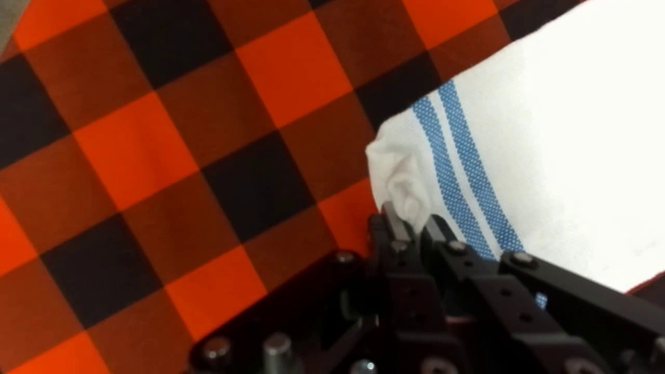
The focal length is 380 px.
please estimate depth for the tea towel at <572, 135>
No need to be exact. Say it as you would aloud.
Eighteen centimetres.
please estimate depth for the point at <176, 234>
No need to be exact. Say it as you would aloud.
Eighteen centimetres.
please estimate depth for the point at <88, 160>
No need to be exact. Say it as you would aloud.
Seventeen centimetres.
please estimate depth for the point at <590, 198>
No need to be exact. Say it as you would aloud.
Nineteen centimetres.
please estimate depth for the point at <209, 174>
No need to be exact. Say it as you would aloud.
Eighteen centimetres.
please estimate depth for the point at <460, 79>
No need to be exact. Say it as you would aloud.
Eighteen centimetres.
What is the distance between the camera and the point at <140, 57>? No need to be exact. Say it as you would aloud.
Seventeen centimetres.
